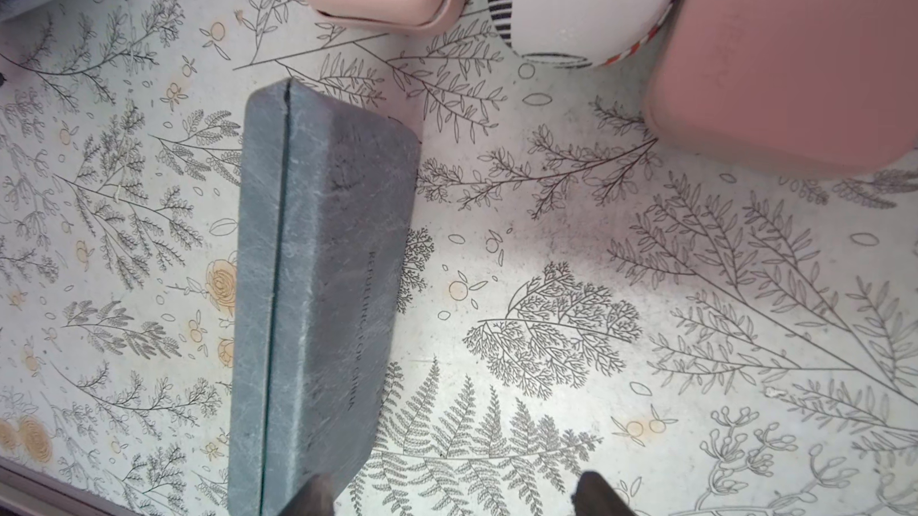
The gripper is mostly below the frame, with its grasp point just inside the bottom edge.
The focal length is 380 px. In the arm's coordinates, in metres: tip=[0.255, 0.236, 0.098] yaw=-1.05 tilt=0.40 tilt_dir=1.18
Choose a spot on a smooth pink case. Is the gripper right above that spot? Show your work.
Smooth pink case: at (821, 41)
Going straight down, the gripper lands at: (502, 365)
Error right in the image ≈ 0.096 m
Error up in the image ≈ 0.115 m
Image right, in the arm's axes = (cos(yaw), sin(yaw)) = (cos(-1.05), sin(-1.05)) = (0.498, -0.867)
Image up, in the arm's axes = (-sin(yaw), cos(yaw)) = (0.867, 0.498)
Move = error right * image right + error up * image up = 0.096 * (0.498, -0.867) + 0.115 * (0.867, 0.498) = (0.148, -0.026) m
New position = tip + move = (0.255, 0.236) + (0.148, -0.026) = (0.403, 0.210) m
Length of the move = sqrt(0.148^2 + (-0.026)^2) = 0.150 m
Lined up (within 0.02 m)? 0.150 >= 0.02, so no
